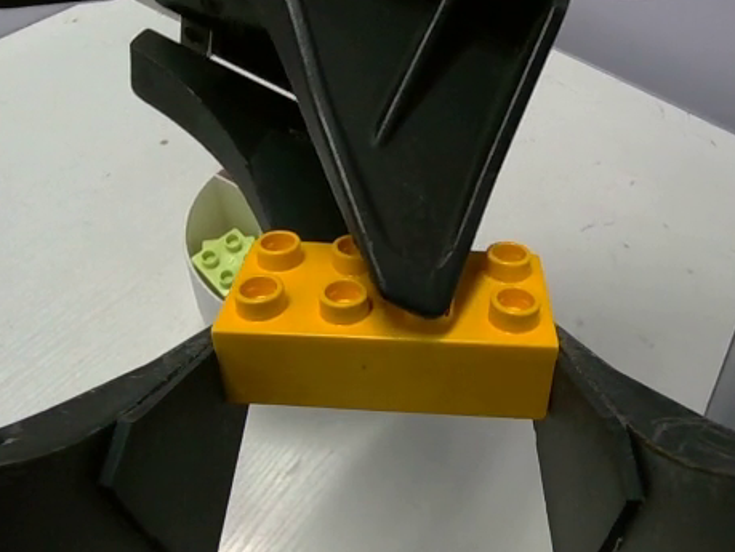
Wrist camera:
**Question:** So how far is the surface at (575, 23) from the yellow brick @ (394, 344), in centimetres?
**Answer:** 72.0

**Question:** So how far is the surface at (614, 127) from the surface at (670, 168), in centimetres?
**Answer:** 7.1

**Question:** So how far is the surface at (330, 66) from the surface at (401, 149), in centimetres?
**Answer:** 2.3

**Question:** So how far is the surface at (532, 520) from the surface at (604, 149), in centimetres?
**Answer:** 37.3

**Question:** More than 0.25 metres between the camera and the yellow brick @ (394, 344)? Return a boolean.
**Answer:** False

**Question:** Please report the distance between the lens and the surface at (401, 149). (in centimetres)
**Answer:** 12.3

